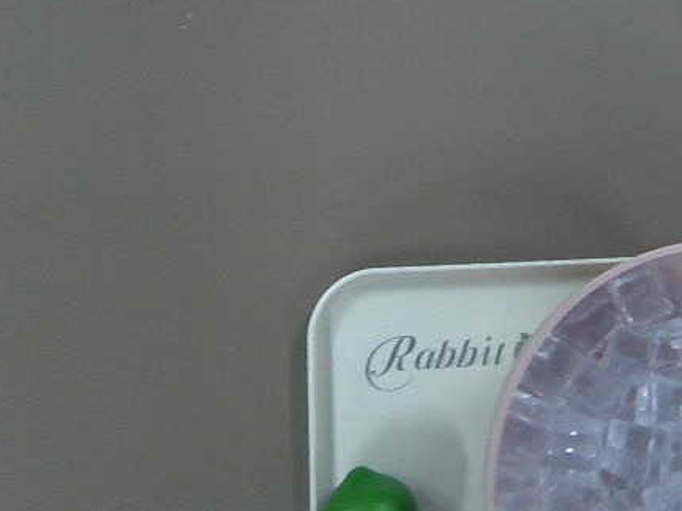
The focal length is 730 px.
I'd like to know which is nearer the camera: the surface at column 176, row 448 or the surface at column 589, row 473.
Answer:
The surface at column 589, row 473
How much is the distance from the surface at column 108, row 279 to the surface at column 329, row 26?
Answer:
~7.0 inches
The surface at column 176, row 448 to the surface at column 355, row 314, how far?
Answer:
~4.4 inches
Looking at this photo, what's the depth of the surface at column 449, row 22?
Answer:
~15.6 inches
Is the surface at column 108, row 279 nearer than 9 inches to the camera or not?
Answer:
No
